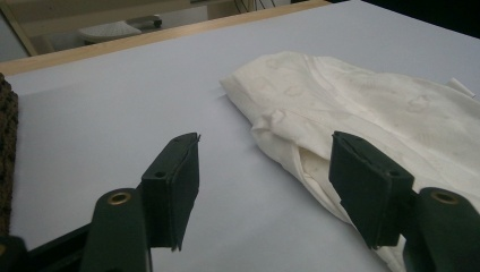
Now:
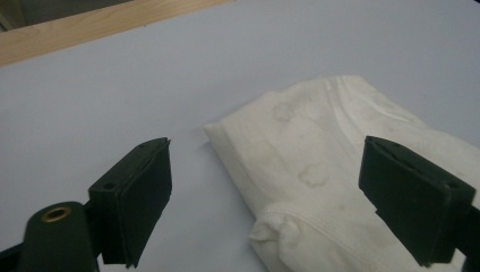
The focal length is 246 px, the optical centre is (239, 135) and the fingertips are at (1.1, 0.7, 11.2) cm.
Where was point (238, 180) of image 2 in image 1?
[243, 106]
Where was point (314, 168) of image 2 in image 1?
[294, 88]
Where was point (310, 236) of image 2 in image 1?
[291, 115]
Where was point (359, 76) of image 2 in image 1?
[329, 56]
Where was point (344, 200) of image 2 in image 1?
[314, 100]
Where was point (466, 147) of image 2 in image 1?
[399, 77]
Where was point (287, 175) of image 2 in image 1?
[276, 92]
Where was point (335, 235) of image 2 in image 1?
[307, 114]
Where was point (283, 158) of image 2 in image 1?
[273, 84]
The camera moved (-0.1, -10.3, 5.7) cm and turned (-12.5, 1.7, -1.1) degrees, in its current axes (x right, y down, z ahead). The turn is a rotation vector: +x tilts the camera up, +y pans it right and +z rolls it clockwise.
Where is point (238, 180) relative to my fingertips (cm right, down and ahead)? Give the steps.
In image 1: (243, 106)
Lens distortion: small
With the camera's turn undone = (243, 106) rotated by (12.5, -1.7, 1.1) degrees = (237, 49)
Shift in y = 49 - 180 = -131 px
Pixels from centre = 49 - 135 = -86 px
Depth = (focal length * move down - pixels from centre * move ahead) / shift = (246 * (-10.3) - (-86) * 5.7) / (-131) = (-2533.8 - (-490.2)) / (-131) = -2043.6 / (-131) = 15.6 cm
Right of the camera = (x - centre x) * depth / focal length = (238 - 239) * 15.6 / 246 = -0.1 cm
Down from the camera = (y - centre y) * depth / focal length = (180 - 135) * 15.6 / 246 = 2.9 cm
From the fingertips = (right, down, depth) - fingertips = (-0.1, 2.9, 15.6) - (1.1, 0.7, 11.2) = (-1.2, 2.2, 4.4) cm
Between the fingers? no
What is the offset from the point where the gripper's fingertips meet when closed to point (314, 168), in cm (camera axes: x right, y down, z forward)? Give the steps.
In image 1: (294, 88)
Lens distortion: small
With the camera's turn undone = (294, 88) rotated by (12.5, -1.7, 1.1) degrees = (291, 31)
Shift in y = 31 - 168 = -137 px
Pixels from centre = 31 - 135 = -104 px
Depth = (focal length * move down - pixels from centre * move ahead) / shift = (246 * (-10.3) - (-104) * 5.7) / (-137) = (-2533.8 - (-592.8)) / (-137) = -1941 / (-137) = 14.2 cm
Right of the camera = (x - centre x) * depth / focal length = (314 - 239) * 14.2 / 246 = 4.3 cm
Down from the camera = (y - centre y) * depth / focal length = (168 - 135) * 14.2 / 246 = 1.9 cm
From the fingertips = (right, down, depth) - fingertips = (4.3, 1.9, 14.2) - (1.1, 0.7, 11.2) = (3.2, 1.2, 3.0) cm
Between the fingers? no
